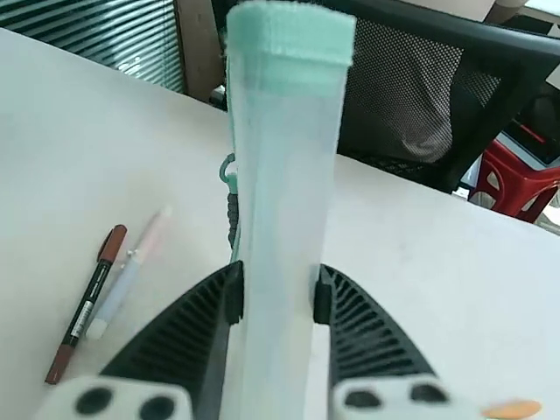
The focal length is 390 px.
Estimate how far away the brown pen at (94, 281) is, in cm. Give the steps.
Actual size ~ 14.1 cm
Edge pixels: (49, 383), (120, 225)
Apparent size = sqrt((120 - 49)**2 + (383 - 225)**2) = 173 px
Depth = focal length * actual size / apparent size = 390 * 14.1 / 173 = 31.8 cm
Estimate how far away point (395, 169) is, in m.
0.705
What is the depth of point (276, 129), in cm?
10.3
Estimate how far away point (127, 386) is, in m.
0.076
